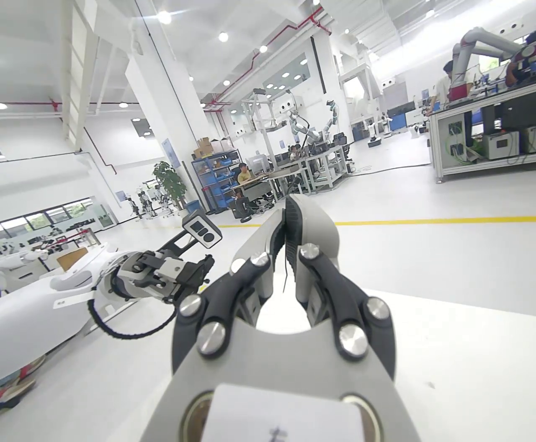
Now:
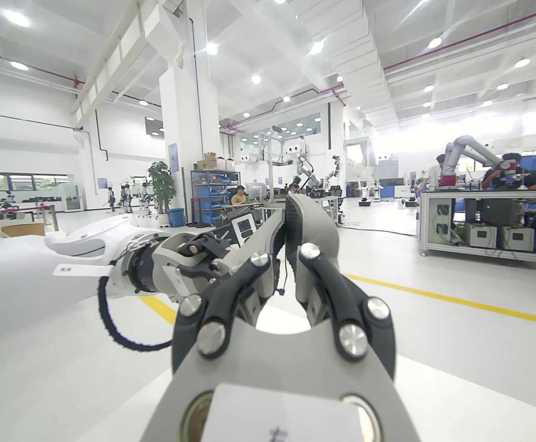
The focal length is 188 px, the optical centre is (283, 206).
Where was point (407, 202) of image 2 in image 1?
[421, 128]
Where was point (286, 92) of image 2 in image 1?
[261, 40]
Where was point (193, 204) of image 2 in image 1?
[205, 193]
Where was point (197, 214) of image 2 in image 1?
[212, 201]
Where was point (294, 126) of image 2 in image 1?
[280, 78]
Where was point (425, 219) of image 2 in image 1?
[436, 144]
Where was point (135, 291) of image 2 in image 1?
[126, 300]
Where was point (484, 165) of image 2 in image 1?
[501, 59]
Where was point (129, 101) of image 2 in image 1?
[110, 108]
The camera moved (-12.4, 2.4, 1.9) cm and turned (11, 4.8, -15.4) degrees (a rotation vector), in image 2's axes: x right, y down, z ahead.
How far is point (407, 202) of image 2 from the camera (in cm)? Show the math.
In image 1: (421, 128)
Lens distortion: small
Without the rotation = (421, 128) rotated by (-11, -4.8, 15.4) degrees = (403, 203)
Disparity in x = 403 - 407 = -4 px, too small to triangulate
Estimated depth ≈ 630.5 cm
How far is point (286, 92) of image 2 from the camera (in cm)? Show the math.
In image 1: (261, 40)
Lens distortion: small
Without the rotation = (261, 40) rotated by (-11, -4.8, 15.4) degrees = (284, 93)
Disparity in x = 284 - 286 = -2 px, too small to triangulate
Estimated depth ≈ 662.7 cm
